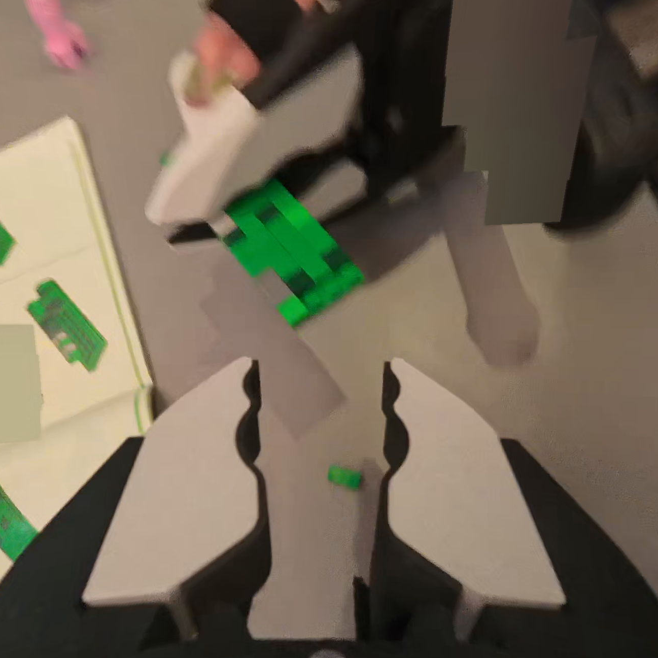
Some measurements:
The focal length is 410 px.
Q: The spot at pixel (60, 164) is how far from the camera, in inches? Just the number.
A: 11.2
Q: Looking at this photo, what's the depth of the spot at pixel (243, 185), in inches? Just the number.
A: 6.4
Q: Quick one: depth of the spot at pixel (366, 593), in inches? Just the number.
A: 6.8
Q: What's the range from the camera to the spot at pixel (343, 615), in inches? Just the number.
A: 6.7
Q: What's the distance to the spot at pixel (568, 241) from the camera position, in inches? Just the number.
A: 9.2
Q: I want to know how far the spot at pixel (107, 114) is from the camera. In inches, please. Just the number.
A: 11.9
Q: Please tell me the depth of the spot at pixel (218, 54) as seen from the camera. In inches, please. Just the number.
A: 6.2
Q: What's the 3D distance the spot at pixel (366, 593) to the spot at pixel (218, 54), in inches? Just the number.
A: 8.8
